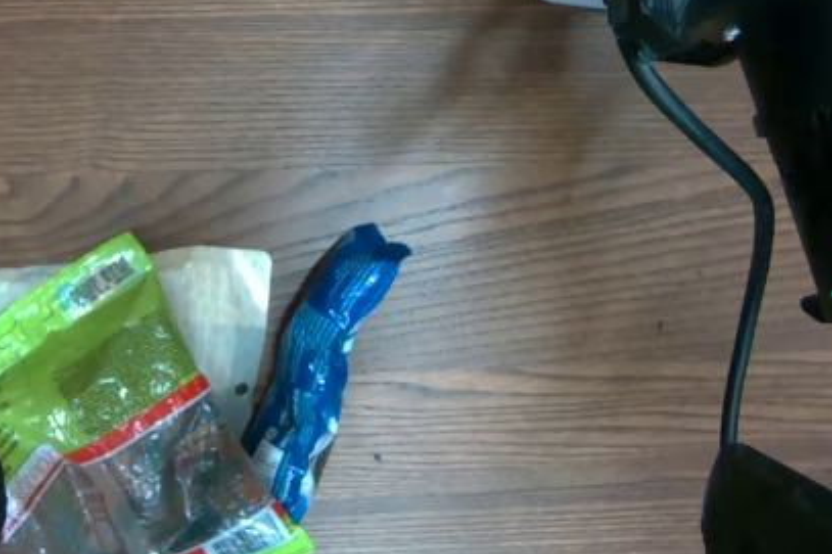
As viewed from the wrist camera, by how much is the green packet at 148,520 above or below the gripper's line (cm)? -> Down 18.6 cm
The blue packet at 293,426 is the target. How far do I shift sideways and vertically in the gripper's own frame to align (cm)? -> Left 2.7 cm and down 16.5 cm
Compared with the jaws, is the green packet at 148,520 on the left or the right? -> Left
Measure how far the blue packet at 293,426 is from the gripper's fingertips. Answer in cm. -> 25.9 cm
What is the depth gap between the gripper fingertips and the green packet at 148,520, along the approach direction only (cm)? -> 15.7 cm
